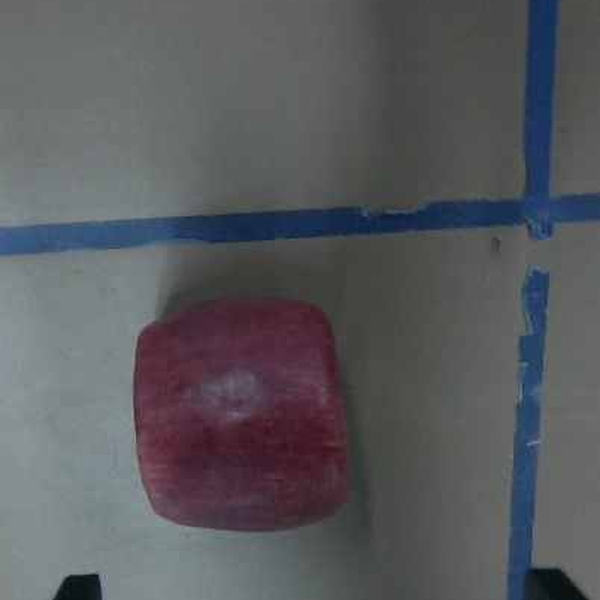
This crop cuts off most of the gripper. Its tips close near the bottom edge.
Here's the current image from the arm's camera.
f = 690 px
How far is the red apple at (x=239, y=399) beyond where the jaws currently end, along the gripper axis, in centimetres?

4.2cm

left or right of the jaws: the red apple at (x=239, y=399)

left

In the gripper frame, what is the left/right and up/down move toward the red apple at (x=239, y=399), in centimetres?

1.7cm to the left / 3.6cm up

